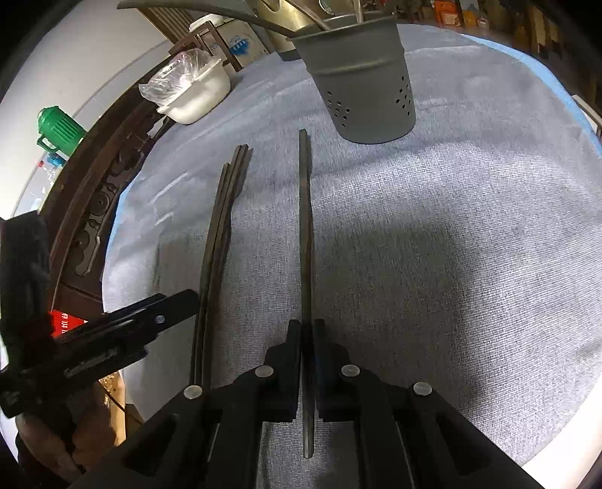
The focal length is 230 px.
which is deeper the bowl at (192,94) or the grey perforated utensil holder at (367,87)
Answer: the bowl
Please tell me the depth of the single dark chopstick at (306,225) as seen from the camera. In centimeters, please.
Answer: 15.5cm
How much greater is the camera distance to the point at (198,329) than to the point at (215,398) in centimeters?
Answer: 9.5cm
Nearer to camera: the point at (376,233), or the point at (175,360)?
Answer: the point at (376,233)
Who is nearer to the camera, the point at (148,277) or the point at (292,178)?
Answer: the point at (292,178)
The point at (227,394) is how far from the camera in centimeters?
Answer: 6.5cm
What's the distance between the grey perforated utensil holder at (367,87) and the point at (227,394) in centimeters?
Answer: 17.6cm
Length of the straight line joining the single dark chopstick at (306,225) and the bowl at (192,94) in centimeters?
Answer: 40.6cm
